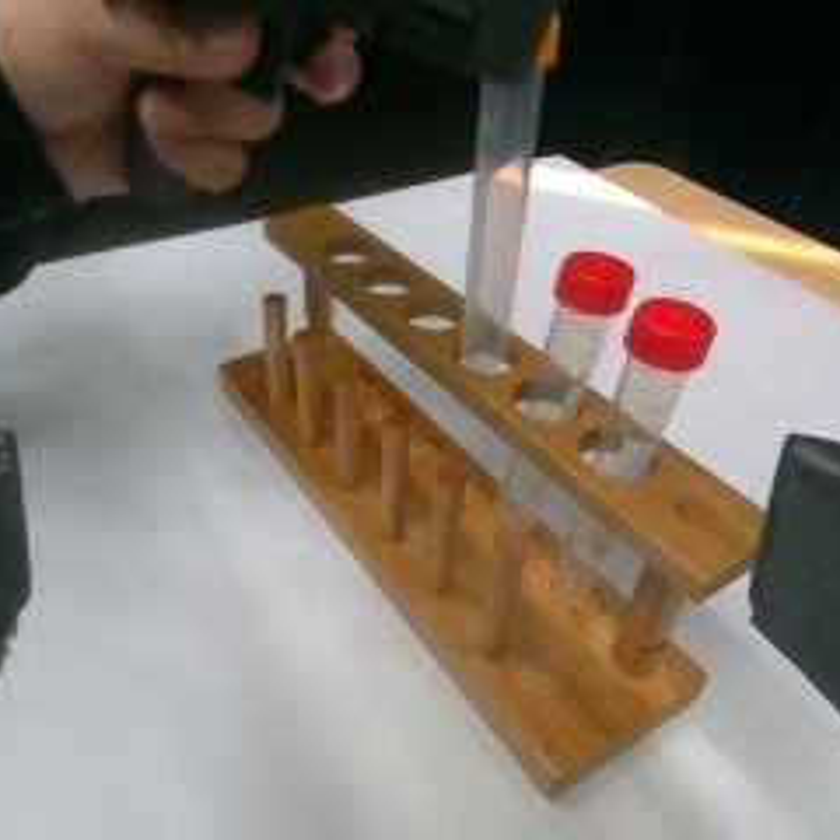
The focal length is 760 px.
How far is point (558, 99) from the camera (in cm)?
147.3
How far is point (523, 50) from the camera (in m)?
0.195
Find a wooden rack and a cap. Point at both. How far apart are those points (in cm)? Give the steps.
Wooden rack: at (575, 673), depth ≈ 24.9 cm
Cap: at (670, 334), depth ≈ 19.4 cm
Difference in the image plane ≈ 10.5 cm
Depth difference = 24.9 - 19.4 = 5.5 cm
Straight-line distance = √(difference in the image plane² + depth difference²) = √(10.5² + 5.5²) = 11.9 cm
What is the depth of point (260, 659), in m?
0.273
